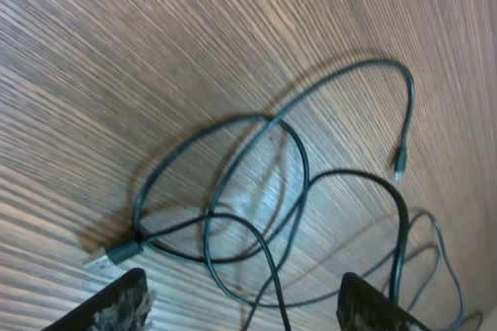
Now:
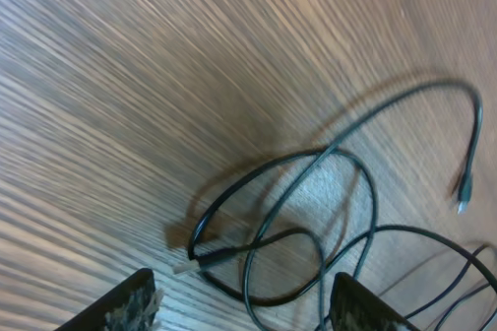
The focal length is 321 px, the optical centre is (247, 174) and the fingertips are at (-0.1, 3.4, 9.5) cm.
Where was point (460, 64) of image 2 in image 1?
[392, 45]
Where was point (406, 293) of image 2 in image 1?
[354, 256]
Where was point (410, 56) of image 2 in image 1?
[348, 37]
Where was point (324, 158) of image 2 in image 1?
[272, 127]
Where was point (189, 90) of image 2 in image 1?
[147, 62]
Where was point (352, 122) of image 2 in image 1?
[298, 95]
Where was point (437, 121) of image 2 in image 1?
[375, 97]
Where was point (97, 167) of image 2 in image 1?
[60, 135]
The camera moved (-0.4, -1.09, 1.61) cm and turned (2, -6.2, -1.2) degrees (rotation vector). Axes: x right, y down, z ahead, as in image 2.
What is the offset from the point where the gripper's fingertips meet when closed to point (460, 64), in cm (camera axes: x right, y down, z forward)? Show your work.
Same point in image 1: (392, 45)
Lens distortion: small
Without the rotation = (392, 45) rotated by (-2, 6.2, 1.2) degrees = (437, 54)
Parallax in x = 437 - 460 = -23 px
Pixels from centre = 437 - 247 = 190 px
Depth = (focal length × move right - pixels from centre × move ahead) / parallax = (321 × (-0.4) - 190 × 1.61) / (-23) = (-128.4 - 305.9) / (-23) = -434.3 / (-23) = 18.9 cm
Right of the camera ≈ 12.7 cm
Down from the camera ≈ -6.6 cm
Offset = (right, down, depth) - fingertips = (12.7, -6.6, 18.9) - (-0.1, 3.4, 9.5) = (12.8, -10.0, 9.4) cm
Between the fingers? no
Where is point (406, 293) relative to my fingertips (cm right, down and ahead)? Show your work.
Same point in image 1: (354, 256)
Lens distortion: small
Without the rotation = (354, 256) rotated by (-2, 6.2, 1.2) degrees = (394, 275)
Parallax in y = 275 - 293 = -18 px
Pixels from centre = 275 - 174 = 101 px
Depth = (focal length × move down - pixels from centre × move ahead) / parallax = (321 × (-1.09) - 101 × 1.61) / (-18) = (-349.89 - 162.61) / (-18) = -512.5 / (-18) = 28.5 cm
Right of the camera ≈ 14.3 cm
Down from the camera ≈ 10.7 cm
Offset = (right, down, depth) - fingertips = (14.3, 10.7, 28.5) - (-0.1, 3.4, 9.5) = (14.4, 7.3, 19.0) cm
Between the fingers? no
